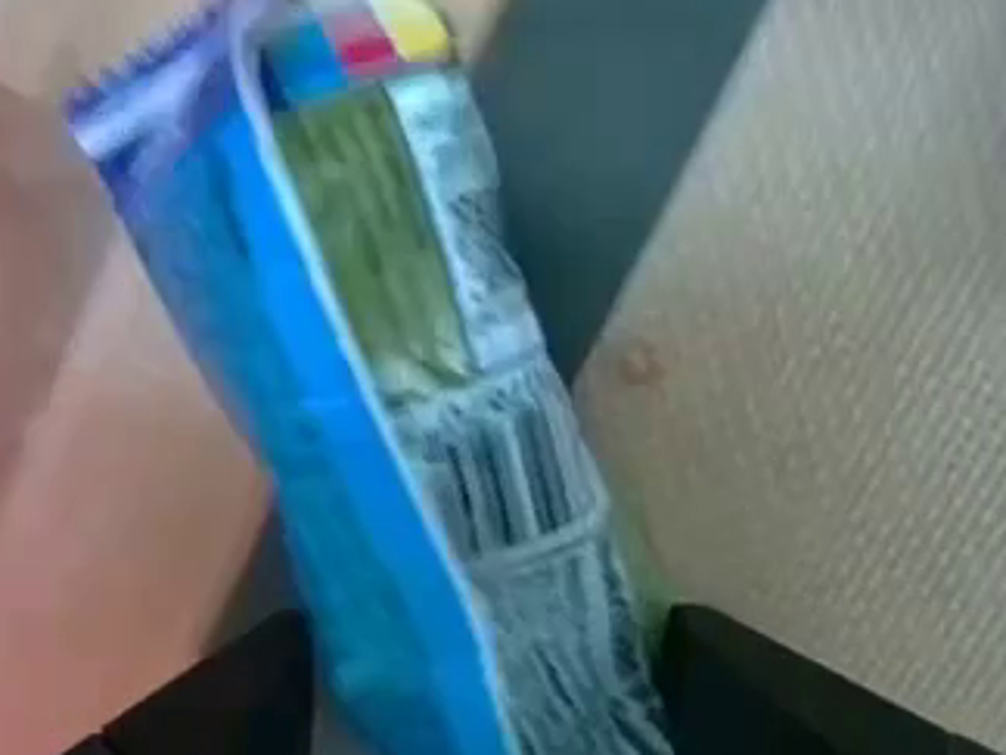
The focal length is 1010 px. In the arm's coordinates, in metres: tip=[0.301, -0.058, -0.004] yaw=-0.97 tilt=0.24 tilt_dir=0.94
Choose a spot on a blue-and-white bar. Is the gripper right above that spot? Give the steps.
Blue-and-white bar: pixel (430, 504)
Spot straight below the gripper: (498, 657)
Gap right in the picture ≈ -0.006 m
Gap up in the picture ≈ 0.020 m
Picture right, in the arm's axes = (cos(yaw), sin(yaw)) = (cos(-0.97), sin(-0.97)) = (0.565, -0.825)
Picture up, in the arm's axes = (-sin(yaw), cos(yaw)) = (0.825, 0.565)
Move = gap right × picture right + gap up × picture up = -0.006 × (0.565, -0.825) + 0.020 × (0.825, 0.565) = (0.013, 0.016) m
New position = tip + move = (0.301, -0.058) + (0.013, 0.016) = (0.314, -0.042) m
Distance to move = √(0.013² + 0.016²) = 0.021 m
Lined up (within 0.02 m)? 0.021 ≥ 0.02, so no
